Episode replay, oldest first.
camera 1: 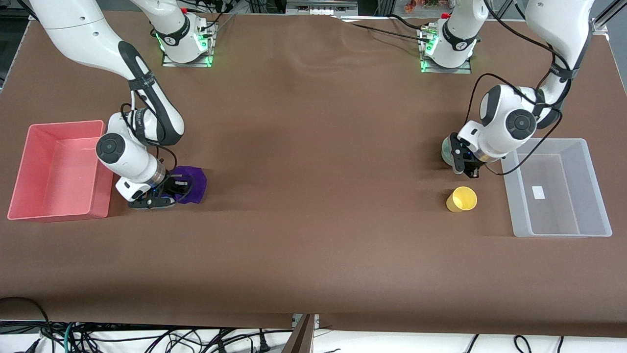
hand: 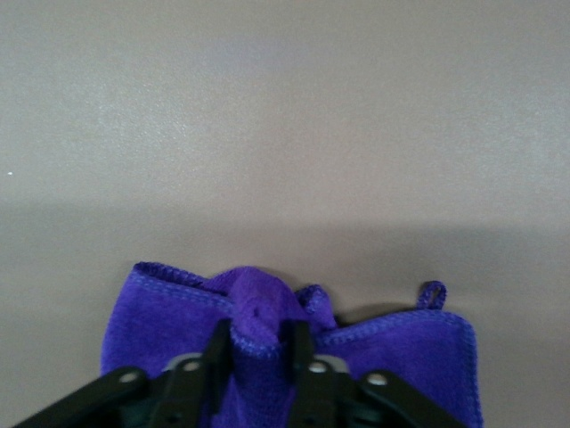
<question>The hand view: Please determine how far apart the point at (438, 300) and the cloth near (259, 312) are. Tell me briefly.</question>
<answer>Best guess: 9 cm.</answer>
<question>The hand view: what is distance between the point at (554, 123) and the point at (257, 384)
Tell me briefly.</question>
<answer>About 17 cm, straight-line.</answer>
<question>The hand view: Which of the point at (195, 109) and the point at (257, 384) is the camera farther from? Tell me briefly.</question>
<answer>Looks like the point at (195, 109).</answer>
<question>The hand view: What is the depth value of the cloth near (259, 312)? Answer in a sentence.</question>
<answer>The cloth near (259, 312) sits about 14 cm away.</answer>
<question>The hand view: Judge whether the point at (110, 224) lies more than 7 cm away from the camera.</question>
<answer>yep</answer>
